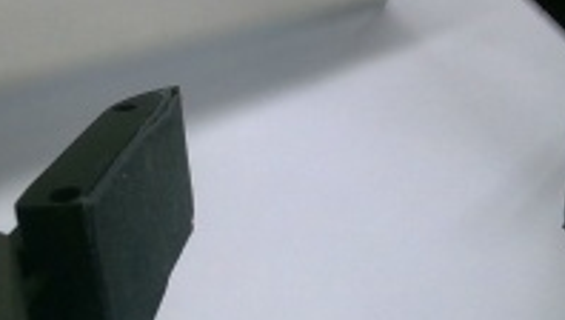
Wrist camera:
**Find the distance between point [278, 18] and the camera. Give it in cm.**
38 centimetres.

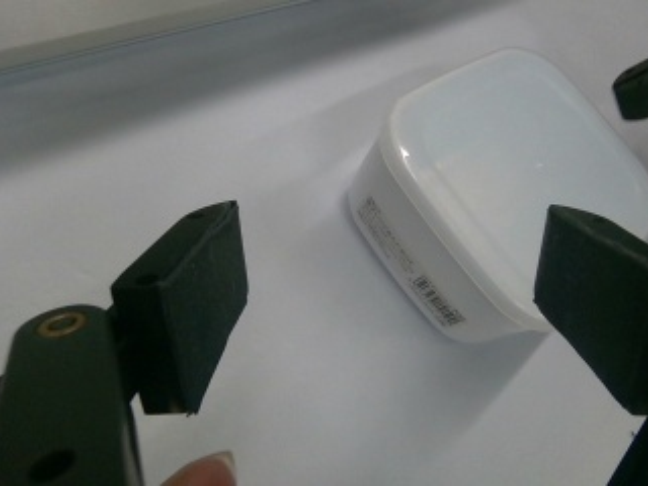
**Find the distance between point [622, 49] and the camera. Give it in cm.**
37 centimetres.

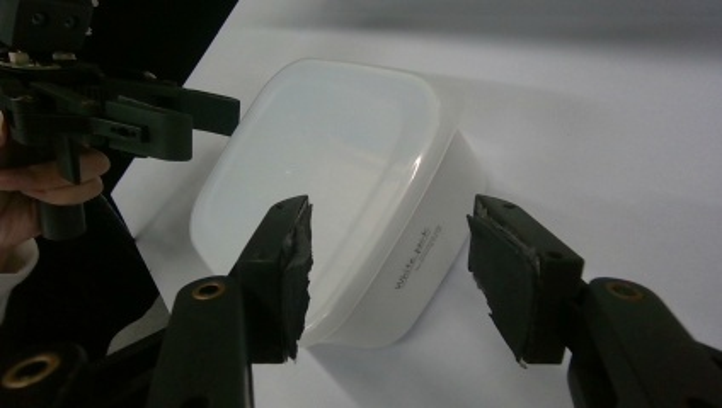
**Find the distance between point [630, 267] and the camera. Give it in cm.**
13 centimetres.

